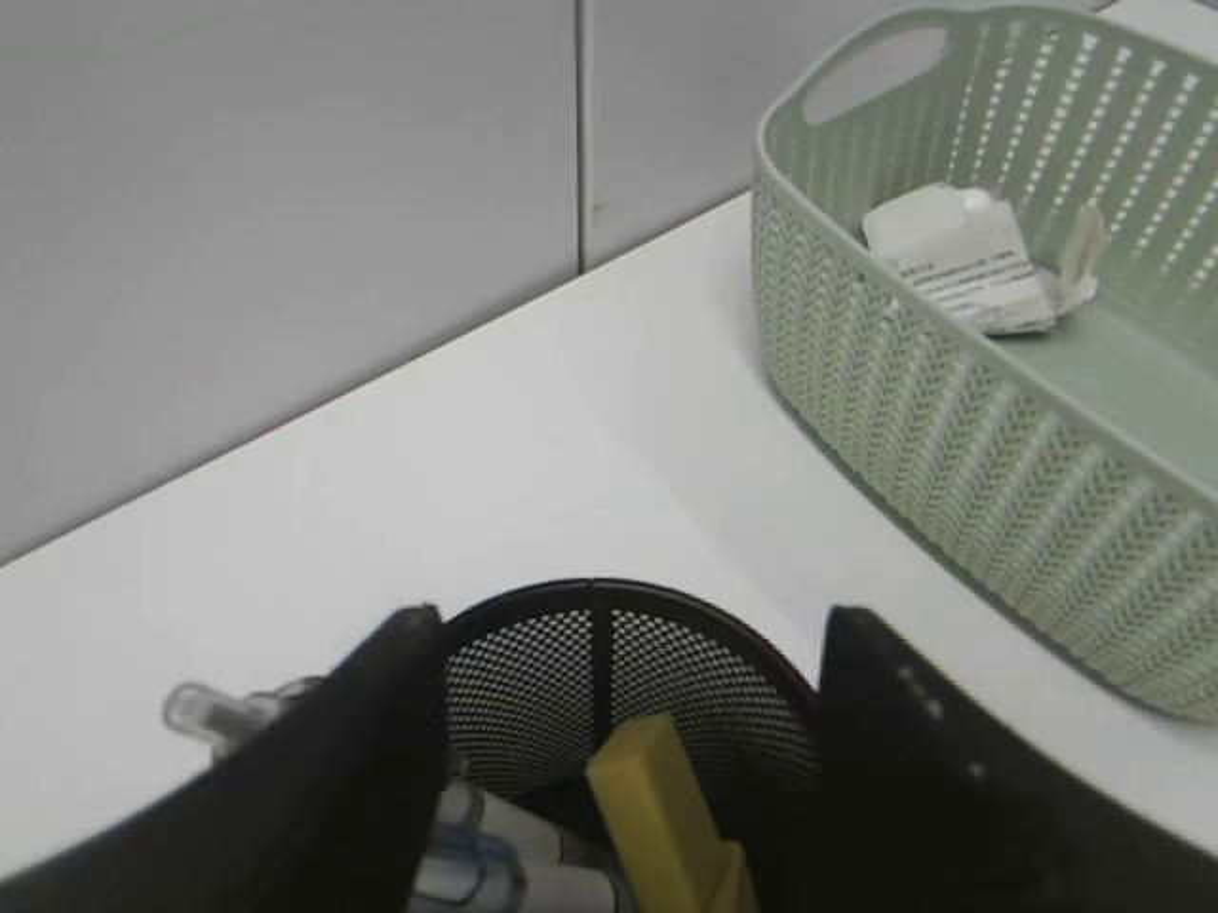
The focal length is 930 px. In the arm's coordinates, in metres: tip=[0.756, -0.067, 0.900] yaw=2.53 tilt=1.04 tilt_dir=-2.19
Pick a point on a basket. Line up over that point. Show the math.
Basket: at (914, 407)
Where the gripper would land: (612, 892)
Error right in the picture ≈ 0.077 m
Error up in the picture ≈ 0.103 m
Picture right, in the arm's axes = (cos(yaw), sin(yaw)) = (cos(2.53), sin(2.53)) = (-0.819, 0.574)
Picture up, in the arm's axes = (-sin(yaw), cos(yaw)) = (-0.574, -0.819)
Move = error right × picture right + error up × picture up = 0.077 × (-0.819, 0.574) + 0.103 × (-0.574, -0.819) = (-0.122, -0.040) m
Goal = tip + move = (0.756, -0.067) + (-0.122, -0.040) = (0.634, -0.107) m
Length of the move = √((-0.122)² + (-0.040)²) = 0.128 m
Lined up before moving (within 0.02 m)? 0.128 ≥ 0.02, so no
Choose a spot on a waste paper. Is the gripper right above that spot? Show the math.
Waste paper: at (971, 276)
Where the gripper would land: (612, 892)
Error right in the picture ≈ 0.123 m
Error up in the picture ≈ 0.190 m
Picture right, in the arm's axes = (cos(yaw), sin(yaw)) = (cos(2.53), sin(2.53)) = (-0.819, 0.574)
Picture up, in the arm's axes = (-sin(yaw), cos(yaw)) = (-0.574, -0.819)
Move = error right × picture right + error up × picture up = 0.123 × (-0.819, 0.574) + 0.190 × (-0.574, -0.819) = (-0.210, -0.085) m
Goal = tip + move = (0.756, -0.067) + (-0.210, -0.085) = (0.546, -0.152) m
Length of the move = √((-0.210)² + (-0.085)²) = 0.227 m
Lined up (within 0.02 m)? 0.227 ≥ 0.02, so no
